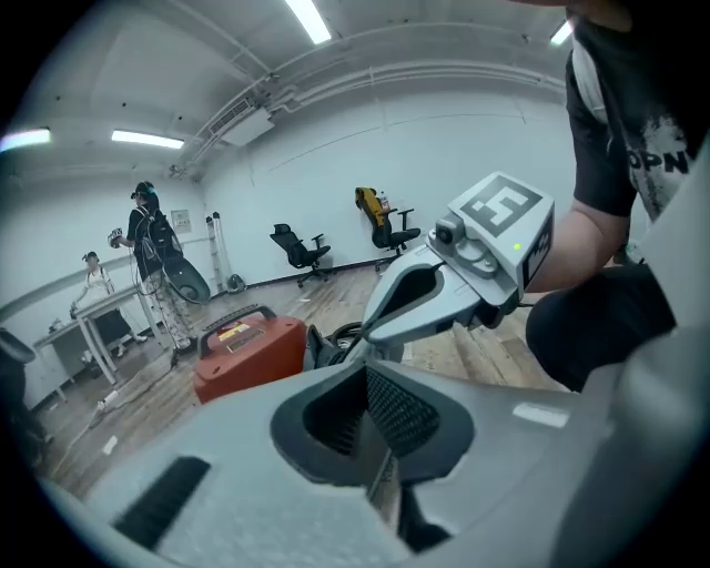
camera to the vacuum cleaner located at (250,350) distance pls
I need it in m.
Answer:
0.19 metres.
i need the depth for the spot at (388,206)
I need it in m.
Answer:
1.81 metres.
What's the z-distance of the spot at (342,300) from the camera? I need it in m.
Answer:
1.58 metres.
how far is the vacuum cleaner located at (250,350) from the spot at (290,186) in real life
I need it in m.
Answer:
3.28 metres.
Work out how far the spot at (388,206) is from the spot at (249,255). I need it in m.
Answer:
3.21 metres.
Which one is more distant from the lens: the spot at (249,255) or the spot at (290,186)?
Answer:
The spot at (249,255).
what depth is the spot at (322,201) at
I need it in m.
Answer:
2.65 metres.
I'm checking: the spot at (379,180) further than 2 metres from the camera?
Answer:
Yes.
